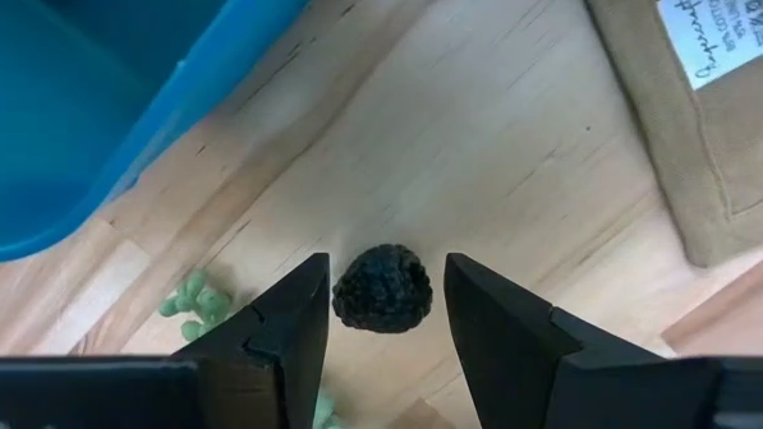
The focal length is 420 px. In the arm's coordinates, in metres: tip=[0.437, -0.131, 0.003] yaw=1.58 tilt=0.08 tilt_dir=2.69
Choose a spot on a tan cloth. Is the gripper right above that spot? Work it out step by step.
Tan cloth: pixel (702, 124)
Where the gripper would land: (395, 275)
Error right in the picture: about 0.082 m
Error up in the picture: about 0.038 m
Picture right, in the arm's axes = (cos(yaw), sin(yaw)) = (cos(1.58), sin(1.58)) = (-0.009, 1.000)
Picture up, in the arm's axes = (-sin(yaw), cos(yaw)) = (-1.000, -0.009)
Move = error right * picture right + error up * picture up = 0.082 * (-0.009, 1.000) + 0.038 * (-1.000, -0.009) = (-0.039, 0.082) m
Target = tip + move = (0.437, -0.131) + (-0.039, 0.082) = (0.398, -0.049) m
Length of the move = sqrt((-0.039)^2 + 0.082^2) = 0.091 m
Lined up (within 0.02 m)? 0.091 >= 0.02, so no
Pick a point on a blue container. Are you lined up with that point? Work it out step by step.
Blue container: pixel (100, 54)
Where the gripper would land: (395, 275)
Error right in the picture: about -0.072 m
Error up in the picture: about 0.056 m
Picture right, in the arm's axes = (cos(yaw), sin(yaw)) = (cos(1.58), sin(1.58)) = (-0.009, 1.000)
Picture up, in the arm's axes = (-sin(yaw), cos(yaw)) = (-1.000, -0.009)
Move = error right * picture right + error up * picture up = -0.072 * (-0.009, 1.000) + 0.056 * (-1.000, -0.009) = (-0.055, -0.073) m
Target = tip + move = (0.437, -0.131) + (-0.055, -0.073) = (0.382, -0.204) m
Length of the move = sqrt((-0.055)^2 + (-0.073)^2) = 0.091 m
Lined up (within 0.02 m)? 0.091 >= 0.02, so no
